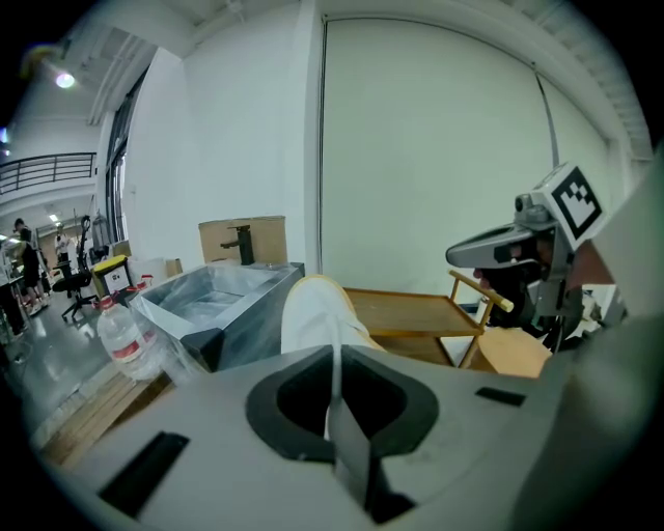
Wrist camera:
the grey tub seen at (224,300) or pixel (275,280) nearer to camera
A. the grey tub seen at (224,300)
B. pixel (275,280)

B

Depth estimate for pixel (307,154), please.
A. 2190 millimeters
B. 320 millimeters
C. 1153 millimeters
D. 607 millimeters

D

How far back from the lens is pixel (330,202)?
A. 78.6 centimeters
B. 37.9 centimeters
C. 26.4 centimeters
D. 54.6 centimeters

A

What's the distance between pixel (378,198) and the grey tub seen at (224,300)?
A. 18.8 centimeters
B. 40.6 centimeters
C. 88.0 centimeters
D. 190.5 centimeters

C

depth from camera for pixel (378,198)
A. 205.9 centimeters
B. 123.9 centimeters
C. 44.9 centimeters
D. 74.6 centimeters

D

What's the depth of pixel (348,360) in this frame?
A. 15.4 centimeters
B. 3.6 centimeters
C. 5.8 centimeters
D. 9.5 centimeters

D

